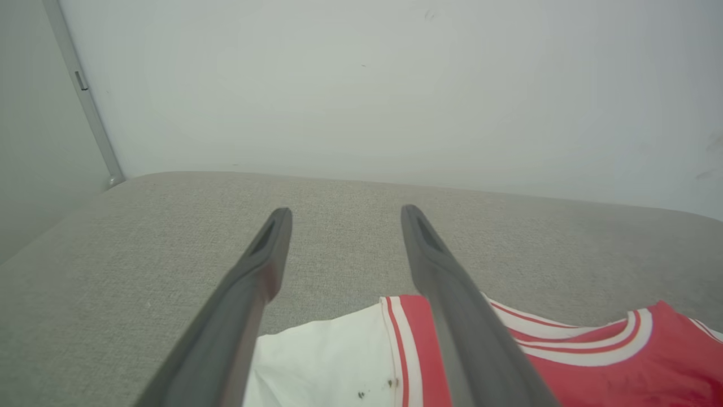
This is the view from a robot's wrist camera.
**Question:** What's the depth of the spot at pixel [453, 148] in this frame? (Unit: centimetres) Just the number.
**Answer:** 59.3

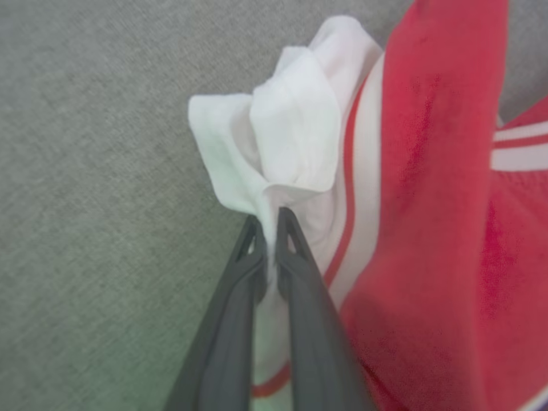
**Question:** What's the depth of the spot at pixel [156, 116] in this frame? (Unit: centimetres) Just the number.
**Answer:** 11.0

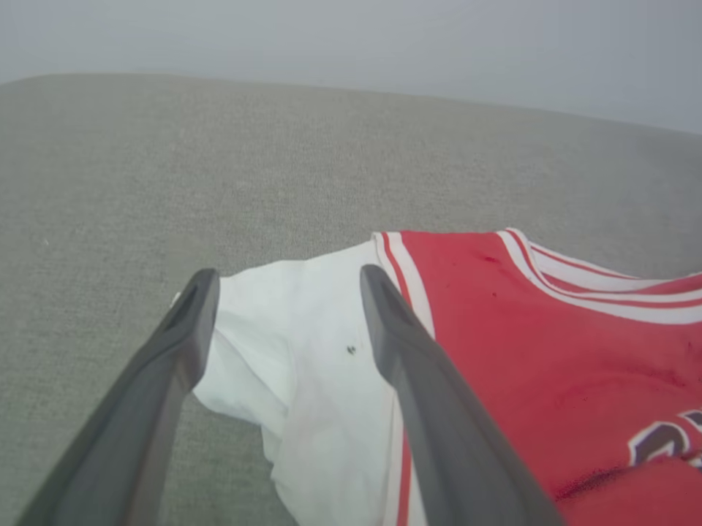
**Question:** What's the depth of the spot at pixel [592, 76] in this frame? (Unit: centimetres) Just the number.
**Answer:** 56.4

